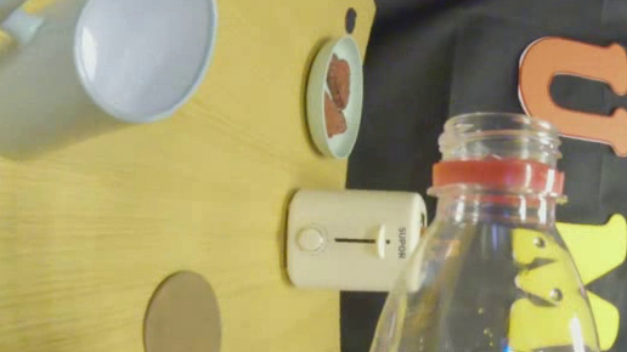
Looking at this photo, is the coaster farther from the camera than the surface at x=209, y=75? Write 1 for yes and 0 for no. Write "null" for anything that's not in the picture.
0
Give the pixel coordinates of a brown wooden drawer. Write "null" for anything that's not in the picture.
null
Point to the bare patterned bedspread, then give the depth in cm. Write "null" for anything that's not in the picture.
null
